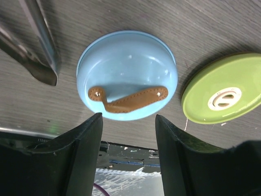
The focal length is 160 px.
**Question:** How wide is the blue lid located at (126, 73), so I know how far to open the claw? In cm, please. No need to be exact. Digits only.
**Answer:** 10

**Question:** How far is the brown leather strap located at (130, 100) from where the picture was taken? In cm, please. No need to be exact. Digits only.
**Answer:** 16

